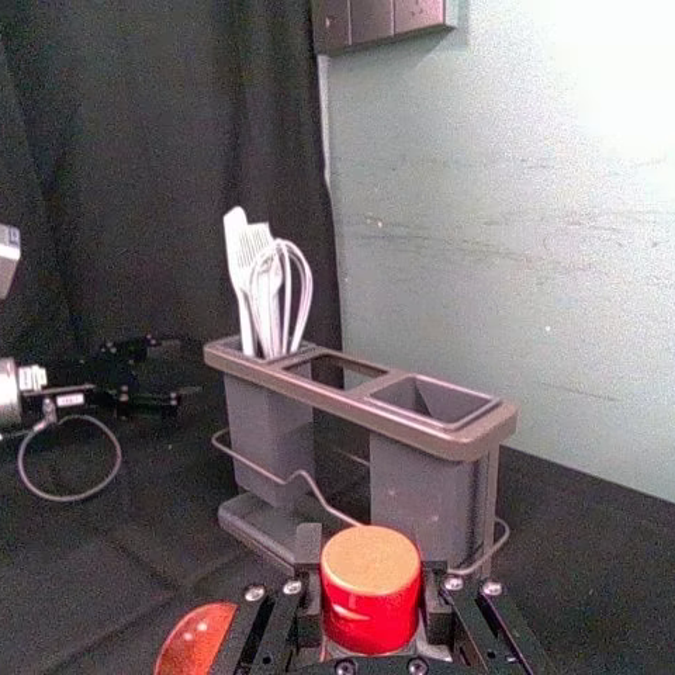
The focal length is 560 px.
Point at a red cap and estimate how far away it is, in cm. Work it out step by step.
Location: (369, 563)
Edges: (324, 590), (418, 590)
Size in the image = 418 − 324 = 94 px
Actual size ≈ 2.3 cm
Distance = focal length × actual size / size in the image = 560 × 2.3 / 94 = 13.7 cm
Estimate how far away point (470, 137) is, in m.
0.838
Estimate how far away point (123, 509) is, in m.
0.502
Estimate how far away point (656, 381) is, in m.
0.743
